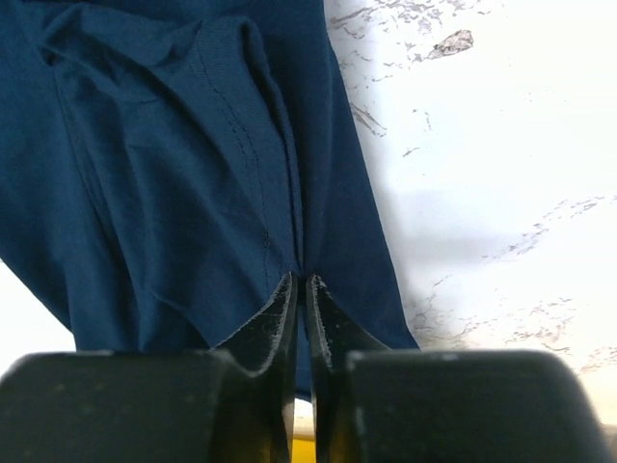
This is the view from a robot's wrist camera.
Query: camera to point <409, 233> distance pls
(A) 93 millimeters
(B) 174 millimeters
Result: B
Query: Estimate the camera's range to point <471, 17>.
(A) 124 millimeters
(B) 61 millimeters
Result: A
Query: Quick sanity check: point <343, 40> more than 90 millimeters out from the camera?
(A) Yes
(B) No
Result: A
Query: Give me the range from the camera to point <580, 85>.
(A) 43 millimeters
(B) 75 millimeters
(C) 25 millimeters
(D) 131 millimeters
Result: D
